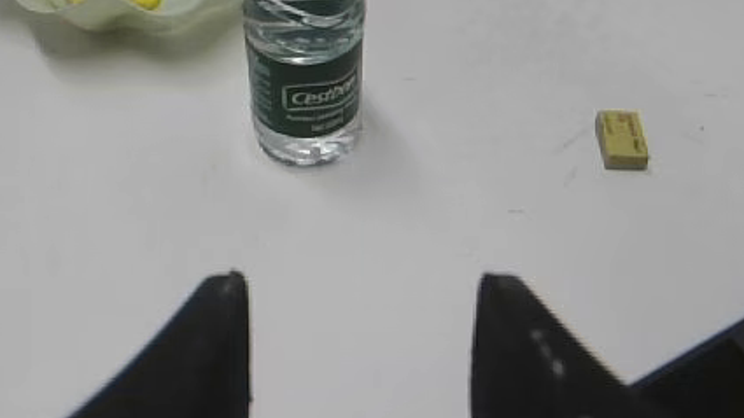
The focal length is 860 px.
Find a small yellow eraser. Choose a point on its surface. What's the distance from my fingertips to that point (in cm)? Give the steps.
Where the fingertips would meet: pixel (356, 329), depth: about 12.0 cm
Small yellow eraser: pixel (622, 137), depth: about 46.1 cm
Ahead = object depth - fingertip depth = 46.1 - 12.0 = 34.1 cm
Right of the fingertips: about 14.8 cm
Down from the fingertips: about -1.3 cm
Distance = sqrt(ahead^2 + right^2 + down^2) = sqrt(34.1^2 + 14.8^2 + (-1.3)^2) = 37.2 cm
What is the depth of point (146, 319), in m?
0.397
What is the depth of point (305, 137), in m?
0.436
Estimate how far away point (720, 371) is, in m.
1.086
